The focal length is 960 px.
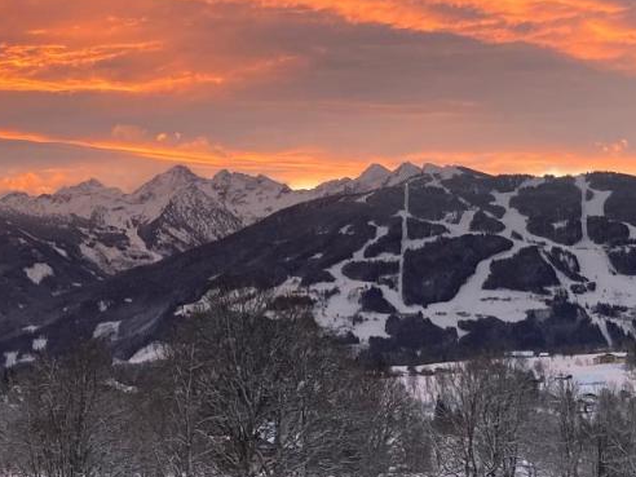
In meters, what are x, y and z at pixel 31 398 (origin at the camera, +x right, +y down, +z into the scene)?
(-19.46, 10.79, 64.57)

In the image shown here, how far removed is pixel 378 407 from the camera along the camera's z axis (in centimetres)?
7695

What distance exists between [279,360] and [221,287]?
13.7 meters

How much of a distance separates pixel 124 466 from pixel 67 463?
8.95 m

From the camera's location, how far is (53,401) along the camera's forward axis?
5979 cm

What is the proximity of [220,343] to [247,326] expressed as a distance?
2.05 metres

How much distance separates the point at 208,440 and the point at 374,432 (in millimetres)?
12474

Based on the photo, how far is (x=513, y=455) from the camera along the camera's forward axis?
264ft

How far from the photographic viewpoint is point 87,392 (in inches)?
2397

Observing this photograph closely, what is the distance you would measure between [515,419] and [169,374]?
95.5 feet

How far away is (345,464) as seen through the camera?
62.7 metres

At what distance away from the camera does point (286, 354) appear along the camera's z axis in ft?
204

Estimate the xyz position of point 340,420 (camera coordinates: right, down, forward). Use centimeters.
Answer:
(128, 1165, 6330)

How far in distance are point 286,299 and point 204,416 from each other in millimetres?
13070

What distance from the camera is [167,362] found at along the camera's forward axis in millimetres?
76378

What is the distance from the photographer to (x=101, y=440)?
202 feet

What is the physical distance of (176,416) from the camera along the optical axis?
2618 inches

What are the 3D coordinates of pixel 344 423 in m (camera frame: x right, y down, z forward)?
(1.53, 11.82, 63.40)
